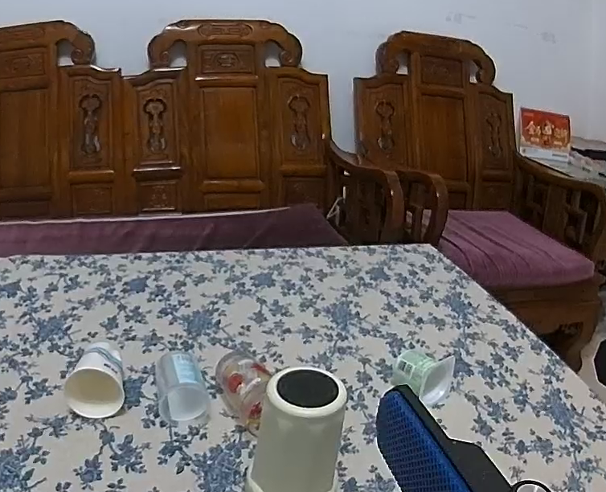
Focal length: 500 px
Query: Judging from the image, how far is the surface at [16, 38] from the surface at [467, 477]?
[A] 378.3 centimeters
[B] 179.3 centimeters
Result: B
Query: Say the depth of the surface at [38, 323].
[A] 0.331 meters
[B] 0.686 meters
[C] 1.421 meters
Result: B
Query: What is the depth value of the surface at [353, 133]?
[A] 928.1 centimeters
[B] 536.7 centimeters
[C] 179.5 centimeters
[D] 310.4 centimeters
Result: C
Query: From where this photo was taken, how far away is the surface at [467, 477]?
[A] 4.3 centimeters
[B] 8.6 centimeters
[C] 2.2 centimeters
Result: B
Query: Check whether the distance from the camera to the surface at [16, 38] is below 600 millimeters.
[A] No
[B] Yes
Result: A
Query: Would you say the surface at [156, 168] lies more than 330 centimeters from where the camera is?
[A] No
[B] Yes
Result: A
